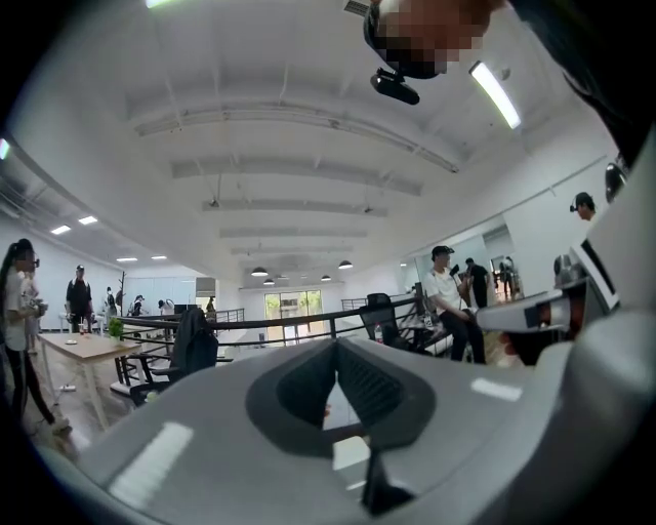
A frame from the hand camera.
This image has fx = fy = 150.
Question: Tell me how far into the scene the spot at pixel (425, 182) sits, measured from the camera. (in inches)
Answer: The camera is 129.6 inches from the spot at pixel (425, 182).

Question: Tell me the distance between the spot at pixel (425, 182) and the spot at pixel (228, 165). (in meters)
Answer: About 4.386 meters apart.

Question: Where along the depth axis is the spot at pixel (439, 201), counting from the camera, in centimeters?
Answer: Approximately 308.0 centimeters.

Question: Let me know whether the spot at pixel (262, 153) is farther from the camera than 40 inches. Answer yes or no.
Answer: Yes.

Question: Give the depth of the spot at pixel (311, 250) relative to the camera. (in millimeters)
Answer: The camera is 5969 millimeters from the spot at pixel (311, 250).

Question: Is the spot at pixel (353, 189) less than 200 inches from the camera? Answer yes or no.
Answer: Yes.

